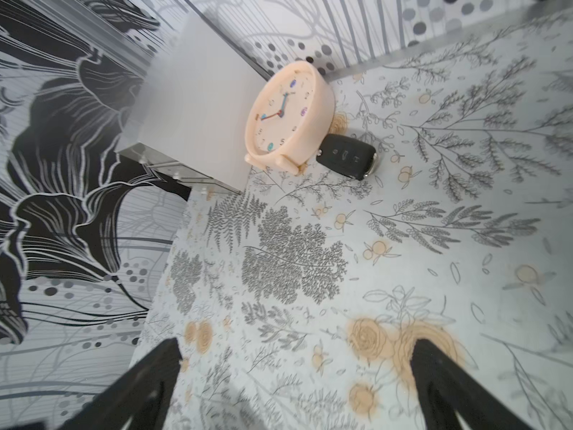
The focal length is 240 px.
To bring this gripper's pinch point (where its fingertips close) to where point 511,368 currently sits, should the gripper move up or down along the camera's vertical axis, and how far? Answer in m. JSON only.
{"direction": "down", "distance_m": 0.029}

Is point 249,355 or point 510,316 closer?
point 510,316

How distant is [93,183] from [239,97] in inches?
12.93

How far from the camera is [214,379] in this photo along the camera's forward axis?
297 mm

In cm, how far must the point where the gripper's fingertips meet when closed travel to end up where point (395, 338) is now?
11.4

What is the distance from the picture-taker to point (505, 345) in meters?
0.133

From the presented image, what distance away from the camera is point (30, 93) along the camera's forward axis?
396 millimetres

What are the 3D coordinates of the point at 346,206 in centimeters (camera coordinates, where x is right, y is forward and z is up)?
(5.9, 23.5, 0.8)

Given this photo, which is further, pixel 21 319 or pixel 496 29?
pixel 21 319

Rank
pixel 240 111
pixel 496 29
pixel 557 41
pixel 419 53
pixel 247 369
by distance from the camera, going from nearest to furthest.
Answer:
pixel 557 41 → pixel 496 29 → pixel 419 53 → pixel 247 369 → pixel 240 111

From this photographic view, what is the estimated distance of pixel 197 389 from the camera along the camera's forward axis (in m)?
0.314

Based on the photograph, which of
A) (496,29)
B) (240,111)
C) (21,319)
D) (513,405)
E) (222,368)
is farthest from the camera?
(21,319)

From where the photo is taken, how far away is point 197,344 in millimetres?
343

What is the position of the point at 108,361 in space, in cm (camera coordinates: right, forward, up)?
(-37.5, 52.1, -28.9)

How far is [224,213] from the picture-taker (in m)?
0.395

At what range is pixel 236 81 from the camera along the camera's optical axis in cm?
34.7

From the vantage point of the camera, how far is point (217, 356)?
1.003ft

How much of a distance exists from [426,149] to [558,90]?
79 millimetres

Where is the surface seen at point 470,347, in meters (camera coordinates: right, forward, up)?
(0.113, 0.143, -0.075)

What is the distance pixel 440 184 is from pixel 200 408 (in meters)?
0.353

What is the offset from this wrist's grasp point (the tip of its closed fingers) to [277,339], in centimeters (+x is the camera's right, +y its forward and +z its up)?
(-1.3, 15.3, -6.8)

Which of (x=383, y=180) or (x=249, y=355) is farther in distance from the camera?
(x=249, y=355)

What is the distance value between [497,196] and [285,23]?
0.946ft

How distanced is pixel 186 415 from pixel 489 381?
340 millimetres

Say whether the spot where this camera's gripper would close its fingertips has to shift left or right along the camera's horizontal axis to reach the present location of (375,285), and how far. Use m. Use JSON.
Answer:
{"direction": "right", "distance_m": 0.068}

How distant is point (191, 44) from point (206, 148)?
118 mm

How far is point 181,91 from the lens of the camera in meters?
0.301
